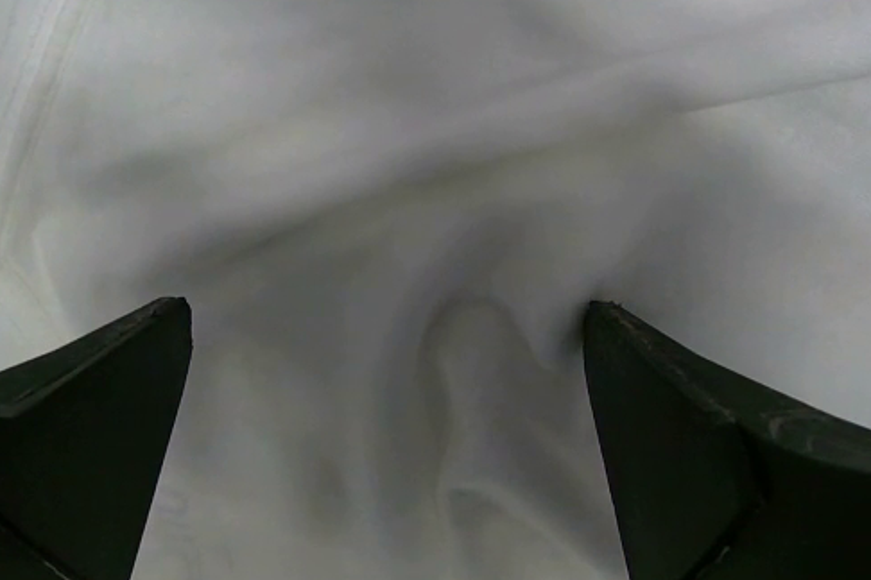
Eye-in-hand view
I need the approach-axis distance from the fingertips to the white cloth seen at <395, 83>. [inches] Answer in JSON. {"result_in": 1.3}
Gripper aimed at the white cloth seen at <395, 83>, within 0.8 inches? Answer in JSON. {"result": false}
